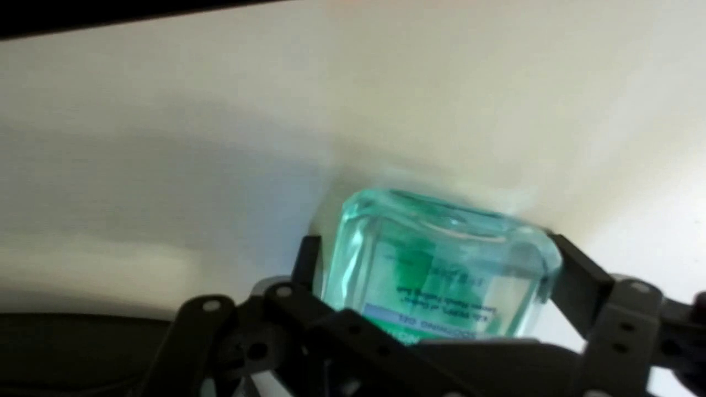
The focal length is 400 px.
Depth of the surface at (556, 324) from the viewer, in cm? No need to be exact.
17 centimetres.
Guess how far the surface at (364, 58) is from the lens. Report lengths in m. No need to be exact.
0.14 metres.
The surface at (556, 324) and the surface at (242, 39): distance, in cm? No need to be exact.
17 centimetres.
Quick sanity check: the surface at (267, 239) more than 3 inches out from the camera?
Yes.
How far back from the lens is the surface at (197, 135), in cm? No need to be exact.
15 centimetres.
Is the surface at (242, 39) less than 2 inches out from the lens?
No.
